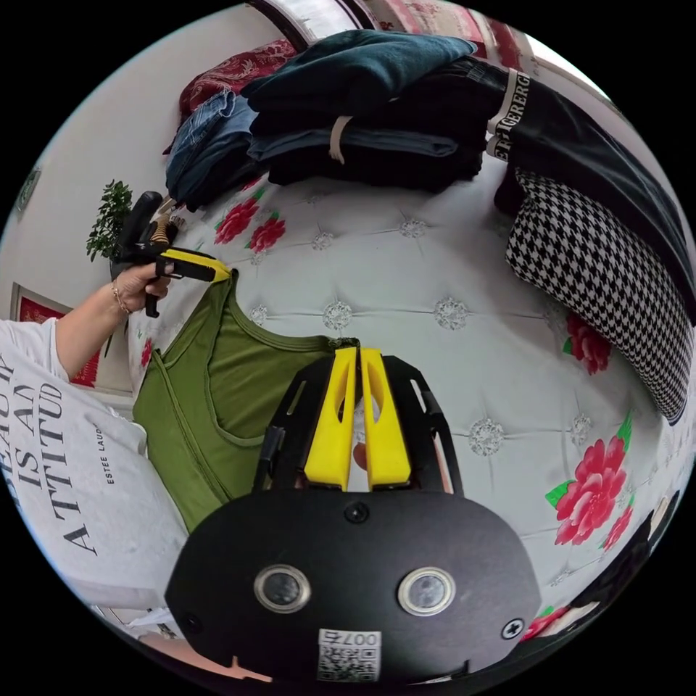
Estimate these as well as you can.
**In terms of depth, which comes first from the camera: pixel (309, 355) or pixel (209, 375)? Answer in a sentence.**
Comparing how far pixel (309, 355) and pixel (209, 375) are from the camera, the nearer is pixel (309, 355).

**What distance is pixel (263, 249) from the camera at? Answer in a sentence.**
As far as I can tell, pixel (263, 249) is 0.29 m from the camera.

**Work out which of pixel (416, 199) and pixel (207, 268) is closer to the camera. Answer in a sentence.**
Out of pixel (416, 199) and pixel (207, 268), closest to the camera is pixel (416, 199).

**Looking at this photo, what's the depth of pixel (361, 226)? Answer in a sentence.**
The distance from the camera to pixel (361, 226) is 0.24 m.

